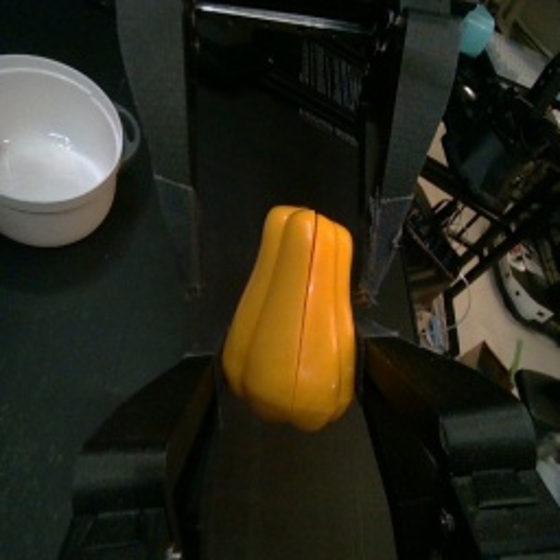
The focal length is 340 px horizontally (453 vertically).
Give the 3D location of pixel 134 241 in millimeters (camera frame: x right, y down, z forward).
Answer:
(-146, -31, 340)

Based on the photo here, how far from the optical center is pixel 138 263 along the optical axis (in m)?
0.333

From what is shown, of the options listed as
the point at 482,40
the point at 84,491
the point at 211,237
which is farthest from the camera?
the point at 482,40

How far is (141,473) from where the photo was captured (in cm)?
6.9

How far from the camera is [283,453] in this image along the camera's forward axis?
309 millimetres

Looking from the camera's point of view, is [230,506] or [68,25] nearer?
[230,506]

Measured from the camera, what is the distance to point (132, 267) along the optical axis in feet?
1.077

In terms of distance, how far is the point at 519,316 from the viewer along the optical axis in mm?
1810

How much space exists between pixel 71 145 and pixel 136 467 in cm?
35.3

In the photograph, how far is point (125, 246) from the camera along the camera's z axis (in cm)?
33.5

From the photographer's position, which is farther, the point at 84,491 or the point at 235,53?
the point at 235,53

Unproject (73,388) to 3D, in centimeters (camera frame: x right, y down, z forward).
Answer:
(-16.4, 6.3, 26.9)

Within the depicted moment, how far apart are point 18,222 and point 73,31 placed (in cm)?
25.7

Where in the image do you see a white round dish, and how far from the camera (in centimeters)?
(57,145), 33.8 centimeters

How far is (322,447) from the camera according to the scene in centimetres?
32.6

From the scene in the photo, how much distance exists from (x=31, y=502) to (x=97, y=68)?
36.8 centimetres

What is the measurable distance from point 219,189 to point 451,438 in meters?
0.375

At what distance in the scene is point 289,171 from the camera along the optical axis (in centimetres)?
47.6
